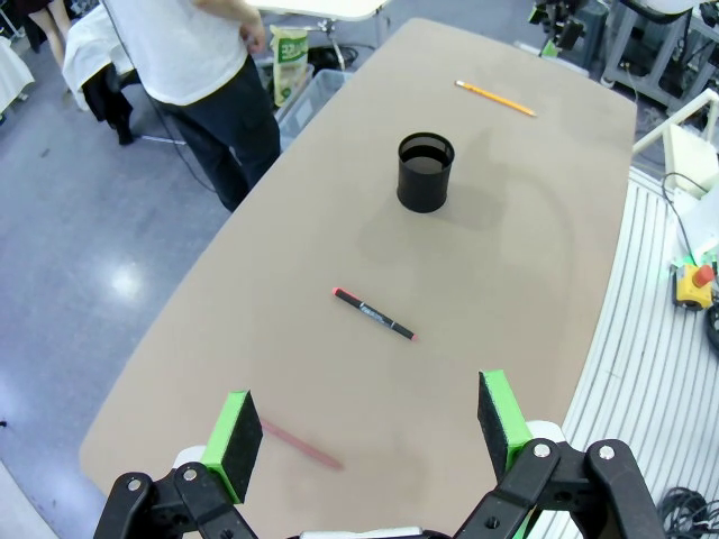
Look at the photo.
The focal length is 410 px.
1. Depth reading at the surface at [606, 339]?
0.67 m.
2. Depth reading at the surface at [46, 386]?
1.48 m.
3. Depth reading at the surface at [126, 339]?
1.58 m.
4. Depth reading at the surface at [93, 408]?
1.45 m.
